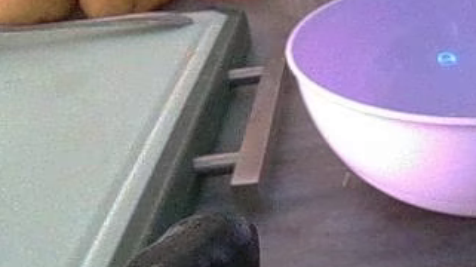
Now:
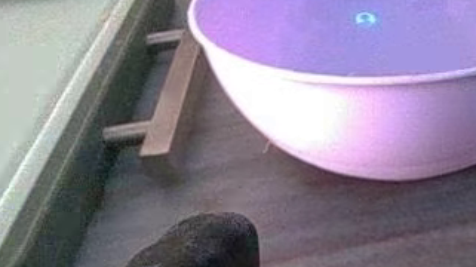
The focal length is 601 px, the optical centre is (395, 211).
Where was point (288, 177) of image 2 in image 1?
[370, 209]
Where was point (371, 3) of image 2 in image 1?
[453, 45]
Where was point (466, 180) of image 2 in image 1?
out of view
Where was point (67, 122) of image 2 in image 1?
[162, 151]
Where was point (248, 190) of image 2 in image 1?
[331, 221]
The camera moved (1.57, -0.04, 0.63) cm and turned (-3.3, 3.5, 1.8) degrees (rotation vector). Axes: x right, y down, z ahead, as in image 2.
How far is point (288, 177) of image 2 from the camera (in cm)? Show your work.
Same point in image 1: (370, 209)
Lens distortion: small
Corrected for the turn = (370, 209) rotated by (3.3, -3.5, -1.8) degrees = (332, 176)
Disparity in x = 332 - 288 = 44 px
Pixels from centre = 332 - 395 = -63 px
Depth = (focal length * move right - pixels from centre * move ahead) / disparity = (601 * 1.57 - (-63) * 0.63) / 44 = (943.57 - (-39.69)) / 44 = 983.26 / 44 = 22.3 cm
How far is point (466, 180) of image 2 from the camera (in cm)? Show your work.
Same point in image 1: out of view, so can't triangulate
Depth ~ 21.4 cm
